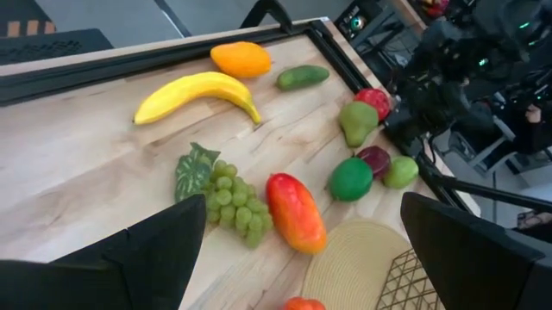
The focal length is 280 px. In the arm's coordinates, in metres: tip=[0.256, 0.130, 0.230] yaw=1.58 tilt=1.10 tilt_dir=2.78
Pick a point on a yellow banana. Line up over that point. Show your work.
Yellow banana: at (208, 84)
Going straight down, the gripper lands at: (148, 296)
Offset right in the picture ≈ 0.001 m
Offset up in the picture ≈ 0.271 m
Picture right, in the arm's axes = (cos(yaw), sin(yaw)) = (cos(1.58), sin(1.58)) = (-0.009, 1.000)
Picture up, in the arm's axes = (-sin(yaw), cos(yaw)) = (-1.000, -0.009)
Move = offset right × picture right + offset up × picture up = 0.001 × (-0.009, 1.000) + 0.271 × (-1.000, -0.009) = (-0.271, -0.001) m
Target = tip + move = (0.256, 0.130) + (-0.271, -0.001) = (-0.015, 0.129) m
Length of the move = √((-0.271)² + (-0.001)²) = 0.271 m
Already lined up (within 0.02 m)? 0.271 ≥ 0.02, so no
